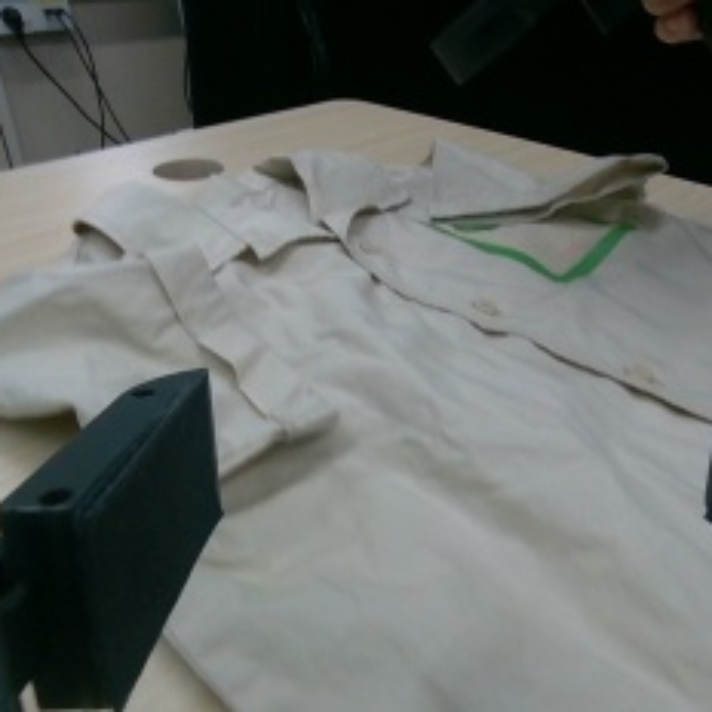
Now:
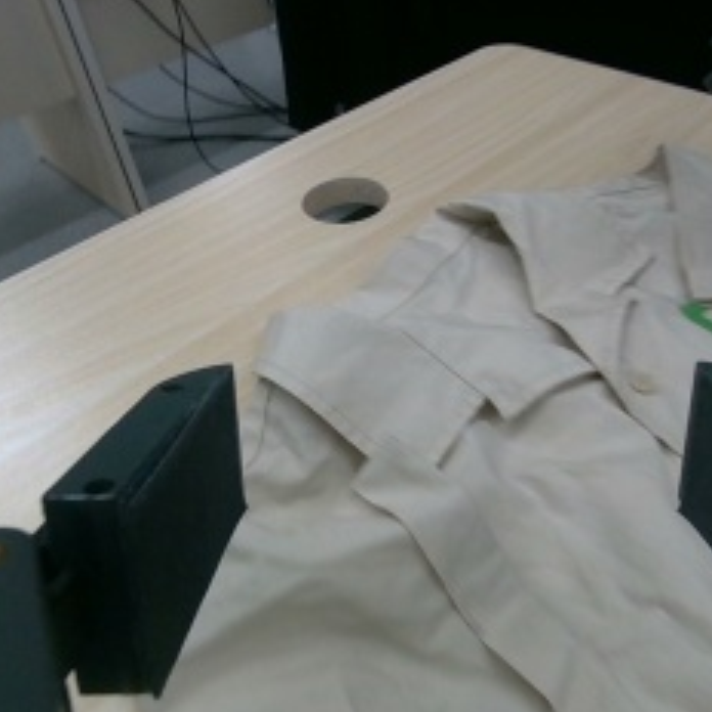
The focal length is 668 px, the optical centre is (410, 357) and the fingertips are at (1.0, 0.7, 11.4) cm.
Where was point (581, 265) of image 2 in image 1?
[353, 197]
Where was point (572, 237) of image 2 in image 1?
[348, 179]
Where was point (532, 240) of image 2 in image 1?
[315, 178]
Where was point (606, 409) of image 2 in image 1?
[337, 257]
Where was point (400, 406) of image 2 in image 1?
[180, 244]
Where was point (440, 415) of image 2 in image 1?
[210, 252]
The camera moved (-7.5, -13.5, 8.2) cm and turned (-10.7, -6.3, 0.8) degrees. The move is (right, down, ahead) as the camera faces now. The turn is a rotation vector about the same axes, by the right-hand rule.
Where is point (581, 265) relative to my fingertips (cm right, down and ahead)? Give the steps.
Same point in image 1: (353, 197)
Lens distortion: small
Corrected for the turn = (353, 197) rotated by (10.7, 6.3, -0.8) degrees = (422, 58)
Disparity in y = 58 - 265 = -207 px
Pixels from centre = 58 - 357 = -299 px
Depth = (focal length · move down - pixels from centre · move ahead) / disparity = (668 · (-13.5) - (-299) · 8.2) / (-207) = (-9018 - (-2451.8)) / (-207) = -6566.2 / (-207) = 31.7 cm
Right of the camera = (x - centre x) · depth / focal length = (581 - 410) · 31.7 / 668 = 8.1 cm
Down from the camera = (y - centre y) · depth / focal length = (265 - 357) · 31.7 / 668 = -4.4 cm
Offset = (right, down, depth) - fingertips = (8.1, -4.4, 31.7) - (1.0, 0.7, 11.4) = (7.1, -5.1, 20.3) cm
Would the fingertips close on that exact spot? no
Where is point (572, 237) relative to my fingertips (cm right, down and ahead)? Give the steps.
Same point in image 1: (348, 179)
Lens distortion: small
Corrected for the turn = (348, 179) rotated by (10.7, 6.3, -0.8) degrees = (417, 38)
Disparity in y = 38 - 237 = -199 px
Pixels from centre = 38 - 357 = -319 px
Depth = (focal length · move down - pixels from centre · move ahead) / disparity = (668 · (-13.5) - (-319) · 8.2) / (-199) = (-9018 - (-2615.8)) / (-199) = -6402.2 / (-199) = 32.2 cm
Right of the camera = (x - centre x) · depth / focal length = (572 - 410) · 32.2 / 668 = 7.8 cm
Down from the camera = (y - centre y) · depth / focal length = (237 - 357) · 32.2 / 668 = -5.8 cm
Offset = (right, down, depth) - fingertips = (7.8, -5.8, 32.2) - (1.0, 0.7, 11.4) = (6.8, -6.5, 20.8) cm
Would the fingertips close on that exact spot? no
